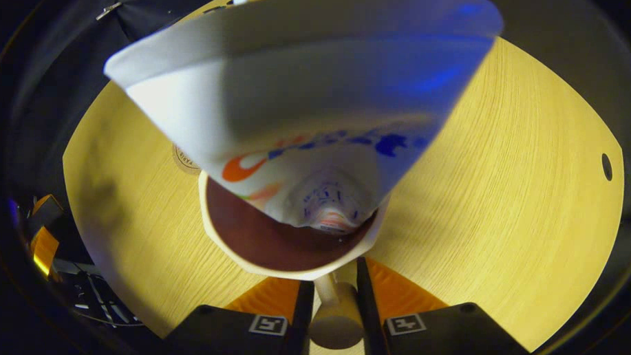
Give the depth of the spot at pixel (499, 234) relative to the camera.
14.4 cm
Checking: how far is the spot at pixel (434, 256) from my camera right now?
15.2 cm
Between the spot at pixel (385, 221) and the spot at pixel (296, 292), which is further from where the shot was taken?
The spot at pixel (385, 221)
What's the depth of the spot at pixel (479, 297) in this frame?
13.1 cm
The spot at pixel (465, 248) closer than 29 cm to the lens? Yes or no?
Yes
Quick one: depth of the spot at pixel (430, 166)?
17.4 cm
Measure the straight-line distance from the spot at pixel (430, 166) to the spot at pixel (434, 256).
8.7 cm
